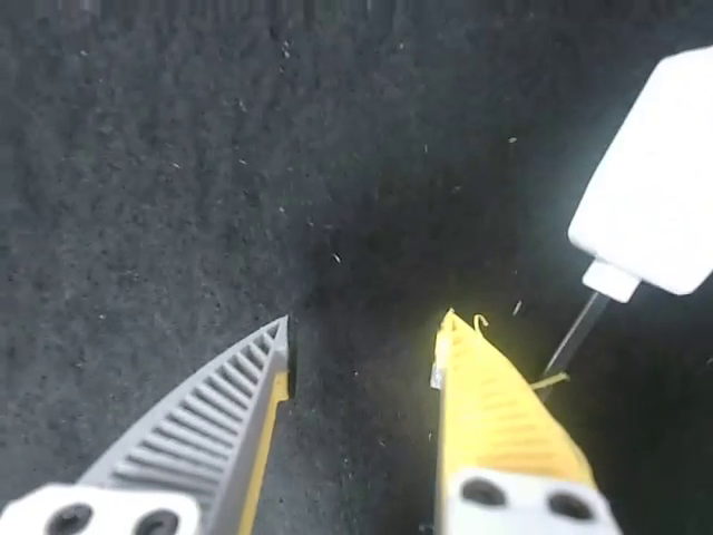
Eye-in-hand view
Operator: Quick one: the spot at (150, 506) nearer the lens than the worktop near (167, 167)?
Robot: Yes
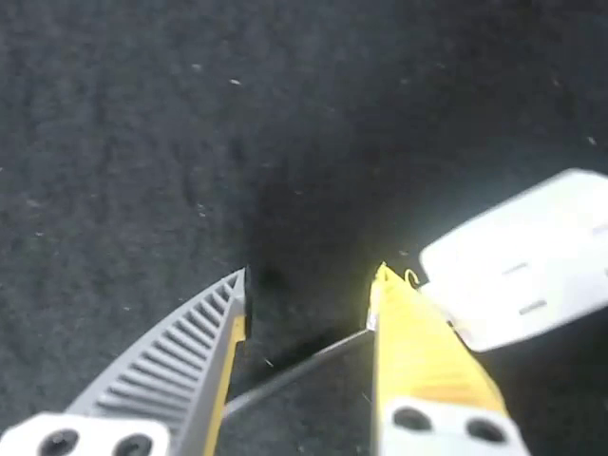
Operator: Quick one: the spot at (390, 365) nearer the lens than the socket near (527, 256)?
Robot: Yes
